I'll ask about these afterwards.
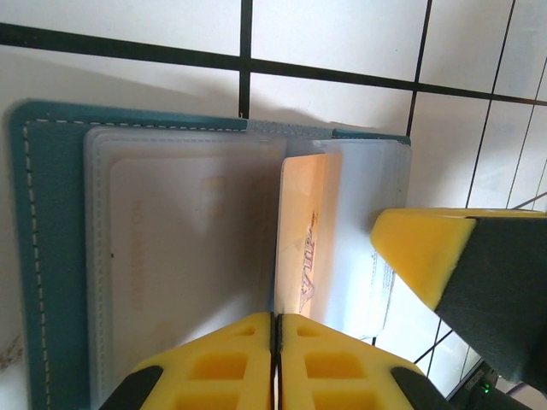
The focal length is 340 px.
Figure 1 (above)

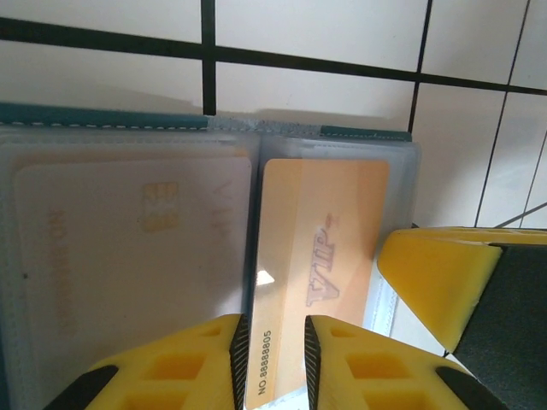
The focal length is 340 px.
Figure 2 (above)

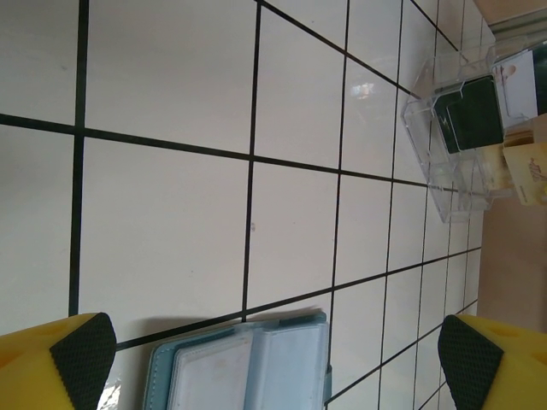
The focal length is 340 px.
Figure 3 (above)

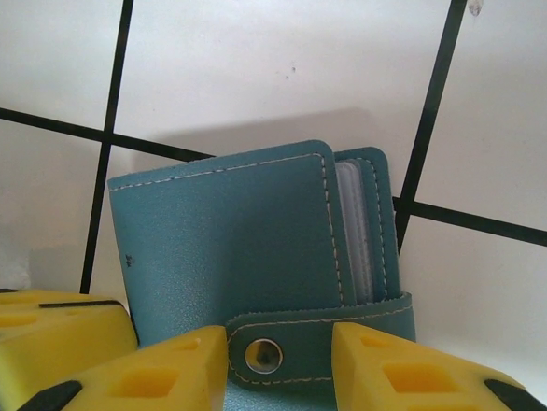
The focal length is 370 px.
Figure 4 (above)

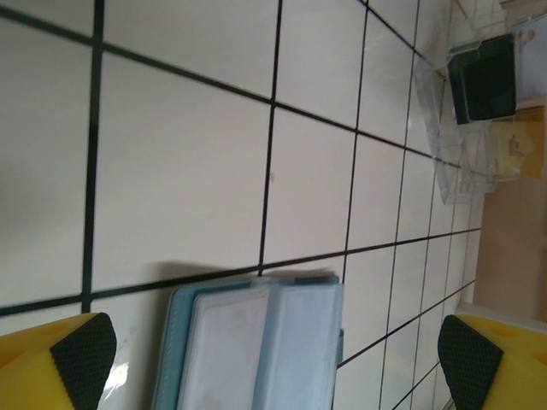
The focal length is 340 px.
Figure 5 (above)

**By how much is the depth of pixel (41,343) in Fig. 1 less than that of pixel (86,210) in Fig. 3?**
0.067 metres

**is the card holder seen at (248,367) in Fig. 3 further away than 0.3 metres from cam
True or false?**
False

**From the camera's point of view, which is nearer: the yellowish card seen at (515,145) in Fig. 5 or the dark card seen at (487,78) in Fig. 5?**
The dark card

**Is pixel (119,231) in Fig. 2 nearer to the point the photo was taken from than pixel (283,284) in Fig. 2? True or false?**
True

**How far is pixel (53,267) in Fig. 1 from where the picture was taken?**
0.077 metres

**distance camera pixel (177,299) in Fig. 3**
0.183 metres

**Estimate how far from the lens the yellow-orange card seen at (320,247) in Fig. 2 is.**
0.112 metres

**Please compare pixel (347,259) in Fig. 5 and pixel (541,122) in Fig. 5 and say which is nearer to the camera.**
Pixel (347,259) in Fig. 5

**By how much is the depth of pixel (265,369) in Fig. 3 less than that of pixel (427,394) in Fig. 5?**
0.276 metres

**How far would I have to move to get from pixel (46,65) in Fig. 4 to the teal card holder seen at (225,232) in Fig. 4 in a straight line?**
0.094 metres

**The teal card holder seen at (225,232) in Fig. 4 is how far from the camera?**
0.098 metres

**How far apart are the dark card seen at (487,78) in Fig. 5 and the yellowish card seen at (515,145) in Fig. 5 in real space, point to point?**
0.112 metres

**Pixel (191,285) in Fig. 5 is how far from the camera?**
0.170 metres

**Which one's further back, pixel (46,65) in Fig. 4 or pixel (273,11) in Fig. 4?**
Pixel (46,65) in Fig. 4

